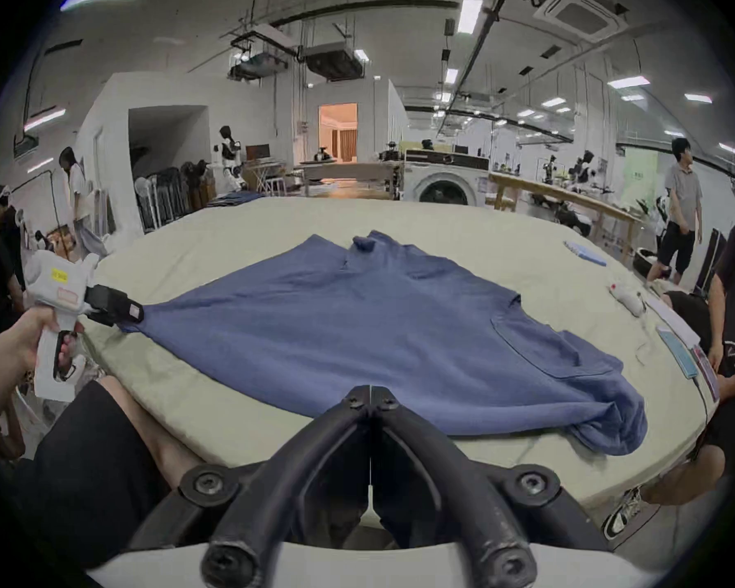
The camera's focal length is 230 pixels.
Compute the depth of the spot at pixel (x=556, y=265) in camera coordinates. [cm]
46.8
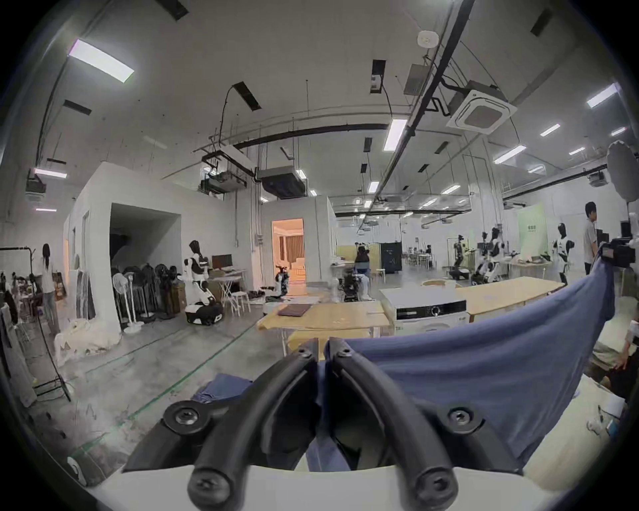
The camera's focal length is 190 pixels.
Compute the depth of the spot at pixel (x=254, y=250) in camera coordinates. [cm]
586.4
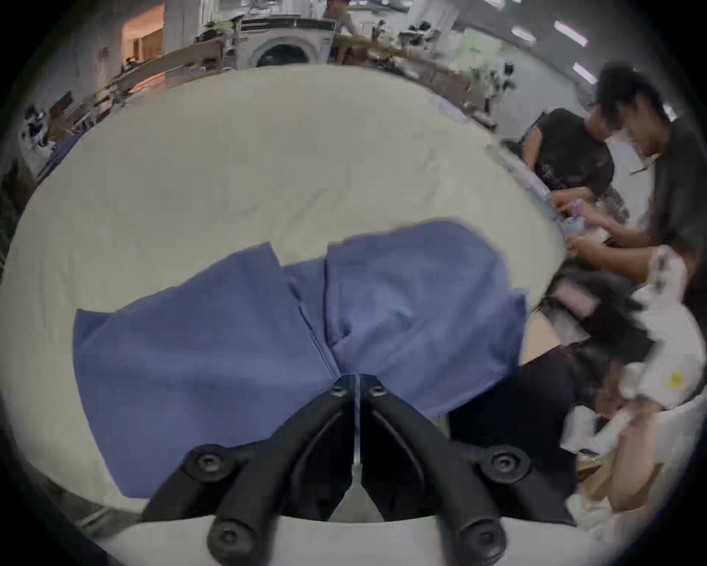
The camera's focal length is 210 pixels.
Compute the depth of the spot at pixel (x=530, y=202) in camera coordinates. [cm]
43.2
